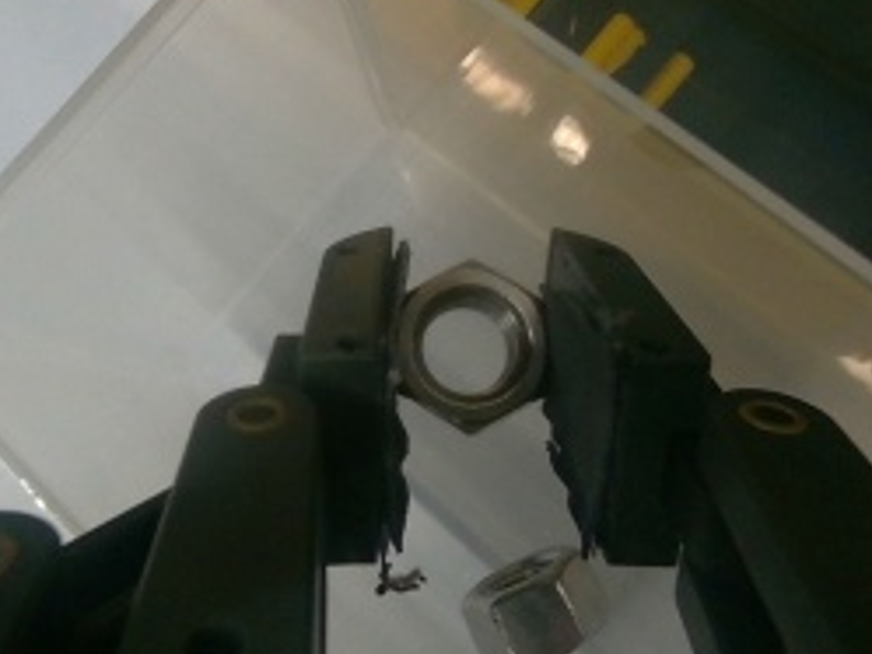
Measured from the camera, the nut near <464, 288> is 89 mm away.
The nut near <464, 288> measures 18 mm across.
